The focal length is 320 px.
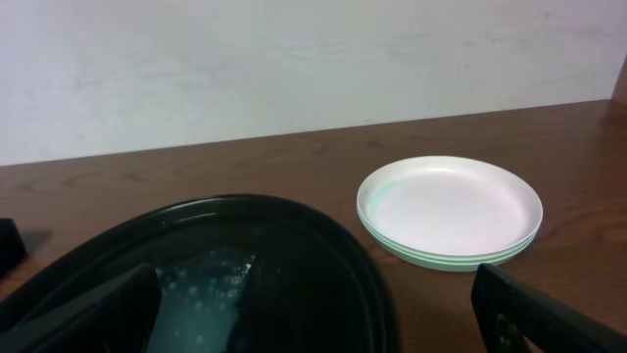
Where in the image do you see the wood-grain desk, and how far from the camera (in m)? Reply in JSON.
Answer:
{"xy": [588, 147], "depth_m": 0.453}

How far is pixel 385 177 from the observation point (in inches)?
15.89

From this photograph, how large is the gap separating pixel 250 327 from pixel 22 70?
0.616 meters

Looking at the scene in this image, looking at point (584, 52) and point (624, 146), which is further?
point (584, 52)

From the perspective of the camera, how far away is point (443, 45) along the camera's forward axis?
1.784 ft

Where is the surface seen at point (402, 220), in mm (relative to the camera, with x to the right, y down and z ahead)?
(103, 51, 358)

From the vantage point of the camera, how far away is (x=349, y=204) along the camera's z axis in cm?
40.3

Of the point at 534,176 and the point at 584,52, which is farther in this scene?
the point at 584,52

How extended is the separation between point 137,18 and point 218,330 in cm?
49.7

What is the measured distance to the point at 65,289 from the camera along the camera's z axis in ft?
1.065

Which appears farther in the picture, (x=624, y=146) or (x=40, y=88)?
(x=40, y=88)

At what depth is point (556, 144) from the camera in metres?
0.470

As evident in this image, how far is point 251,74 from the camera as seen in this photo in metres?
0.556

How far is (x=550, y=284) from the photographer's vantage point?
27.1cm

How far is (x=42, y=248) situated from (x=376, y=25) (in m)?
0.577

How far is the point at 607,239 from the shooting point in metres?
0.306

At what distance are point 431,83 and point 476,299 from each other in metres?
0.550

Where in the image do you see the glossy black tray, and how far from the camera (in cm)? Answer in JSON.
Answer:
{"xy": [333, 244], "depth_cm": 33.1}

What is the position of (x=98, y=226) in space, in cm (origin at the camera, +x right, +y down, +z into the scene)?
(-28.7, 6.9, 42.6)
